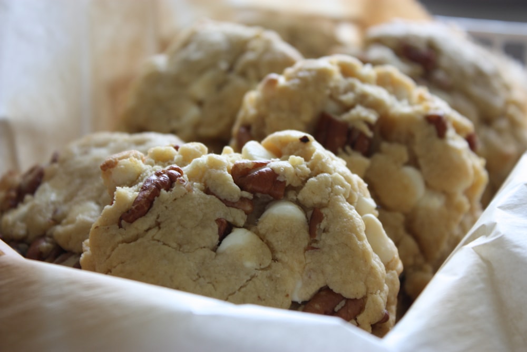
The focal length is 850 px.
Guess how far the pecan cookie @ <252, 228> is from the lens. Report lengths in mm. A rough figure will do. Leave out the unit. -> 203
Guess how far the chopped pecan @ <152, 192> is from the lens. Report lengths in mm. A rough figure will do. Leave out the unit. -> 200
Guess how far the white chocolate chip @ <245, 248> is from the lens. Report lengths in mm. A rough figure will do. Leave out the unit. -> 197
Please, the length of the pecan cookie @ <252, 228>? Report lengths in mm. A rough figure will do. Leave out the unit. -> 69
